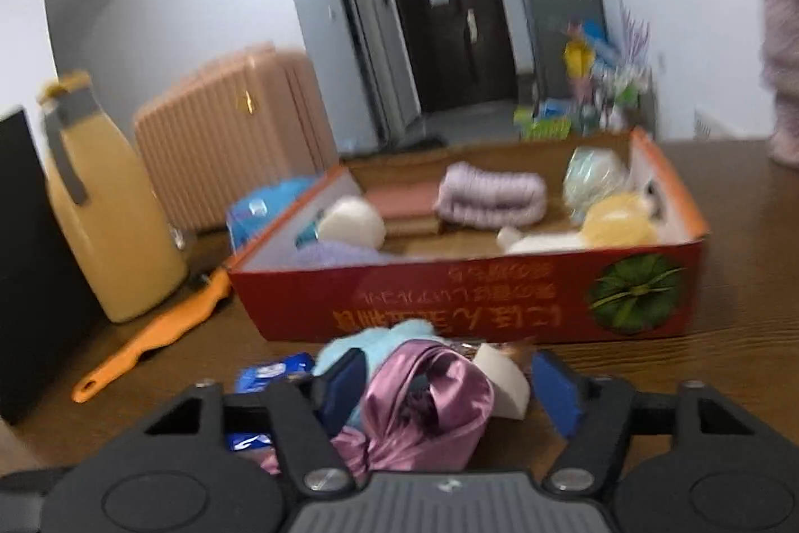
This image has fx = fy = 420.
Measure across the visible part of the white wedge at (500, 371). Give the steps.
Real size ≈ 4.5 cm
Edges: (490, 344), (518, 420)
Apparent size = √((518 − 490)² + (420 − 344)²) = 81 px
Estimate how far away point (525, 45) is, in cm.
417.2
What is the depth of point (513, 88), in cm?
445.6
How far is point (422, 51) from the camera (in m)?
4.397
